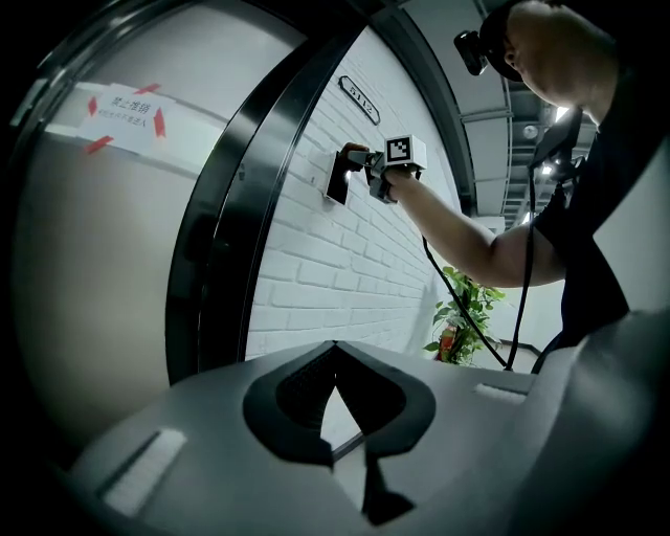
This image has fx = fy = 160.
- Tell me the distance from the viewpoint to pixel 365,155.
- Pixel 365,155 sits about 35.0 centimetres away.
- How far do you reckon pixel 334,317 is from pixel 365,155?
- ~48.5 centimetres
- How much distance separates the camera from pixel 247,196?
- The depth is 25.6 centimetres.
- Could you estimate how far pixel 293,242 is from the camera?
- Maybe 38.0 centimetres.
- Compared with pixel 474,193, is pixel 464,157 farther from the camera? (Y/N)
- N.
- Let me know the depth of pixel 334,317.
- Maybe 50.6 centimetres.
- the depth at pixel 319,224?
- Depth: 42.8 centimetres.
